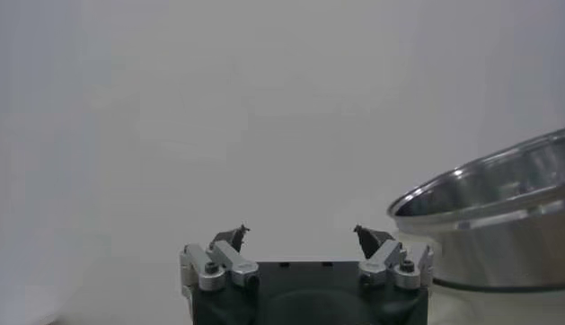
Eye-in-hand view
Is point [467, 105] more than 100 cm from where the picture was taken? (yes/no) No
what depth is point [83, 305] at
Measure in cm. I'd say 60.7 cm.
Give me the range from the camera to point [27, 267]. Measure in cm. Point [27, 267] sits about 59.1 cm away.
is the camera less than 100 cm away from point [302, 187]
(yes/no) Yes
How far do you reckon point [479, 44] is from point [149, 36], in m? ~0.744 m
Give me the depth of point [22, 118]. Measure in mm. The camera is 583 mm from point [22, 118].
